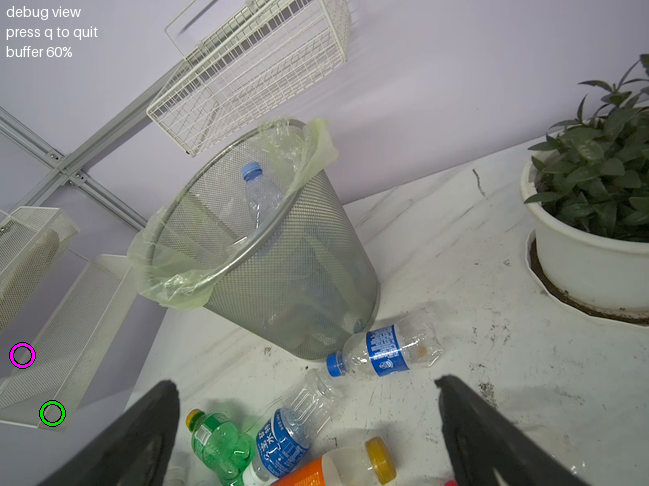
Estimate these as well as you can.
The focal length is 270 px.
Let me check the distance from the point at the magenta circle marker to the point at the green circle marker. about 17.3 cm
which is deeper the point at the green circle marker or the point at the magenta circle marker the point at the magenta circle marker
